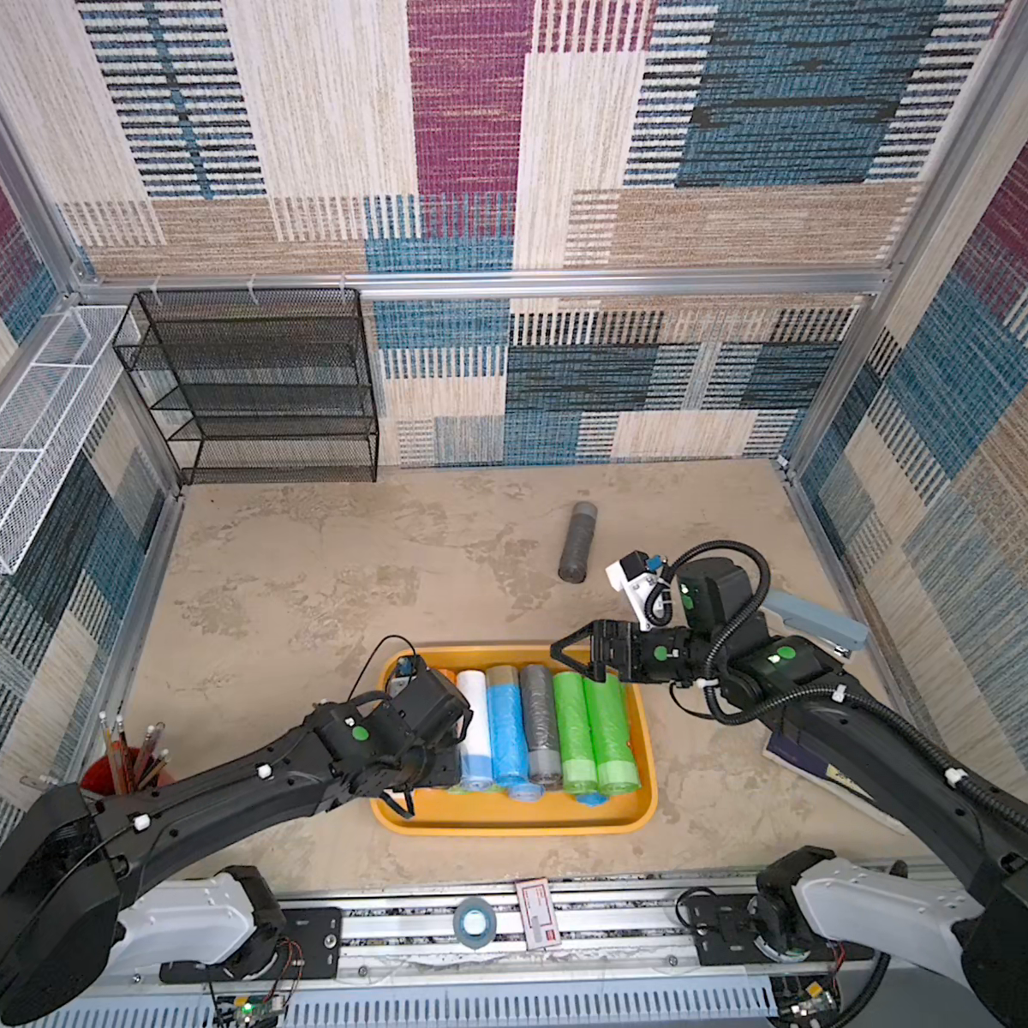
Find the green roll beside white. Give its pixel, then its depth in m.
(577, 757), 0.807 m
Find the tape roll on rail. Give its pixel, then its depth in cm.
(475, 941), 74.5 cm
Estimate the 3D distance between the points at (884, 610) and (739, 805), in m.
0.426
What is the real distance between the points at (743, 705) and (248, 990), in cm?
62.3
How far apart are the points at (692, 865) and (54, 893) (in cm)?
70.0
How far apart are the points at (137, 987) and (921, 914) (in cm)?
78.6
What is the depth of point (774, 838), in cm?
82.2
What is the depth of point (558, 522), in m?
1.150
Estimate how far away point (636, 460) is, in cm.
127.1
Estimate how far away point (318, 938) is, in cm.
75.2
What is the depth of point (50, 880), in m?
0.452
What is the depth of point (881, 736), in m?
0.507
